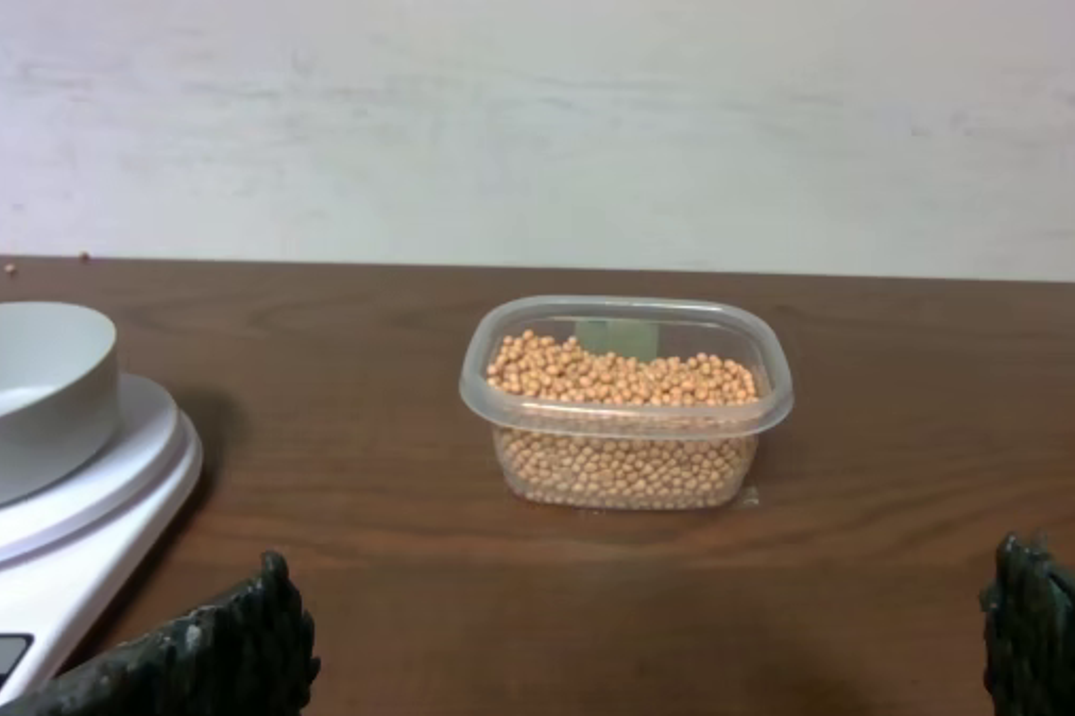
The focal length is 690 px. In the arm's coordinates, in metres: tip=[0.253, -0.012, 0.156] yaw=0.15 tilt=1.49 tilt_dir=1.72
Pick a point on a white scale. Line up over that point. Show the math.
White scale: at (56, 544)
Where the gripper would land: below the picture
Gap right in the picture: about -0.235 m
Gap up in the picture: about 0.145 m
Picture right, in the arm's axes = (cos(yaw), sin(yaw)) = (cos(0.15), sin(0.15)) = (0.989, 0.149)
Picture up, in the arm's axes = (-sin(yaw), cos(yaw)) = (-0.149, 0.989)
Move = gap right * picture right + gap up * picture up = -0.235 * (0.989, 0.149) + 0.145 * (-0.149, 0.989) = (-0.254, 0.108) m
Target = tip + move = (0.253, -0.012) + (-0.254, 0.108) = (-0.001, 0.096) m
Distance to move = sqrt((-0.254)^2 + 0.108^2) = 0.276 m
Already lined up (within 0.02 m)? 0.276 >= 0.02, so no
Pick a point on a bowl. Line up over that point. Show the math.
Bowl: at (37, 347)
Where the gripper would land: below the picture
Gap right in the picture: about -0.290 m
Gap up in the picture: about 0.230 m
Picture right, in the arm's axes = (cos(yaw), sin(yaw)) = (cos(0.15), sin(0.15)) = (0.989, 0.149)
Picture up, in the arm's axes = (-sin(yaw), cos(yaw)) = (-0.149, 0.989)
Move = gap right * picture right + gap up * picture up = -0.290 * (0.989, 0.149) + 0.230 * (-0.149, 0.989) = (-0.321, 0.184) m
Target = tip + move = (0.253, -0.012) + (-0.321, 0.184) = (-0.068, 0.172) m
Distance to move = sqrt((-0.321)^2 + 0.184^2) = 0.370 m
Already lined up (within 0.02 m)? 0.370 >= 0.02, so no
